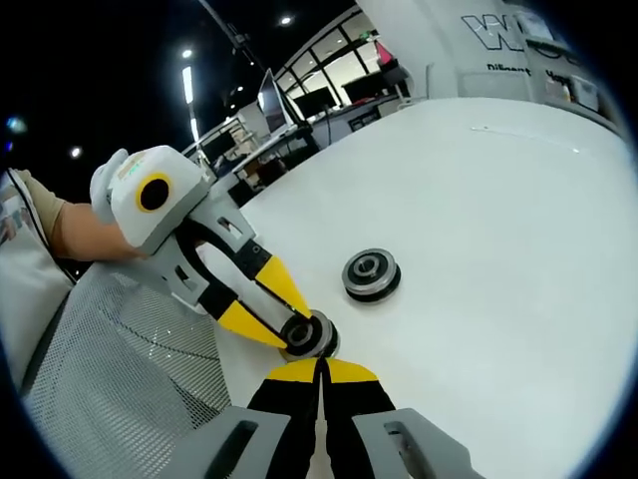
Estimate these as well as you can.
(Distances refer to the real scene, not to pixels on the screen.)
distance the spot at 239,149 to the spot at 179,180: 394.5 cm
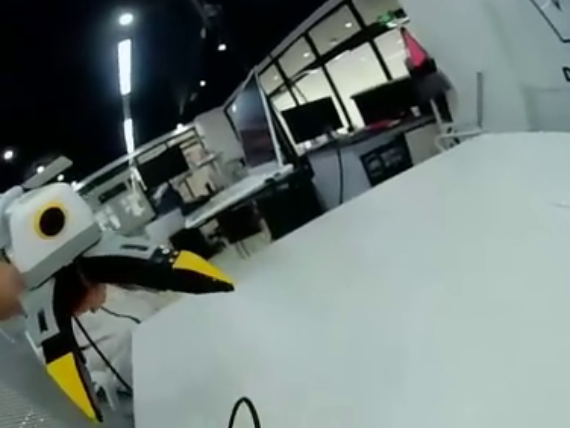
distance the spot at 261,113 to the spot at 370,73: 297.4 cm
